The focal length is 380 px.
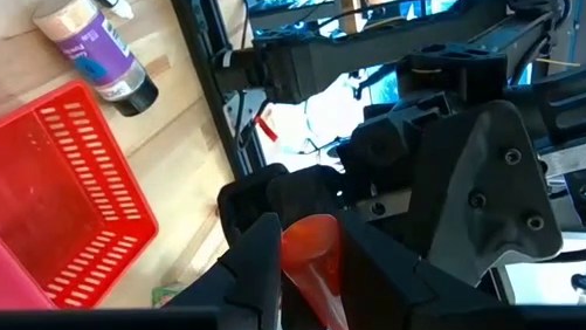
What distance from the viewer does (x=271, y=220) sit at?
0.099m

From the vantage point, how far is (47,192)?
0.305 meters

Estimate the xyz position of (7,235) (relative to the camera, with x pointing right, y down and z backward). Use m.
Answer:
(-0.215, 0.053, -0.275)

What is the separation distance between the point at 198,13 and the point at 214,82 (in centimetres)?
8.8

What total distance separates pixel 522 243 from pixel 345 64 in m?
0.365

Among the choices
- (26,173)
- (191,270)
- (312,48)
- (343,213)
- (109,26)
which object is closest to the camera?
(343,213)

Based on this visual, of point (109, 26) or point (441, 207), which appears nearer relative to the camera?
point (441, 207)

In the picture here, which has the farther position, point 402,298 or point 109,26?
point 109,26

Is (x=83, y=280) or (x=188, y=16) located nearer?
(x=83, y=280)

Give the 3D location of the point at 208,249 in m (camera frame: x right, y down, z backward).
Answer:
(-0.116, 0.117, -0.520)

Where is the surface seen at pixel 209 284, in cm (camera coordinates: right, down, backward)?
(-1.4, 2.0, -6.4)

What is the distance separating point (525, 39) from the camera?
0.347 metres

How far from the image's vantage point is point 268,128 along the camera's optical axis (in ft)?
2.145

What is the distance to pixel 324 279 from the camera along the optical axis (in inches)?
3.77

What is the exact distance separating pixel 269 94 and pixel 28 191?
295 millimetres

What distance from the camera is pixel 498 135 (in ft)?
0.403

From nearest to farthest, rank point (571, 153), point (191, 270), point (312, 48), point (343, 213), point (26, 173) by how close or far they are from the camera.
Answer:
point (343, 213) < point (571, 153) < point (26, 173) < point (312, 48) < point (191, 270)

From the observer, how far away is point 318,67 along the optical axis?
45.8 cm

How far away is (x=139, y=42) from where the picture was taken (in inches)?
16.06

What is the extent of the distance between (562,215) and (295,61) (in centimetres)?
35.2

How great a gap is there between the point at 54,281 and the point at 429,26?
0.465 metres

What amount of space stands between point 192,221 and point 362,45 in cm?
30.4

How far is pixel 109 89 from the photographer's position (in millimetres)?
327
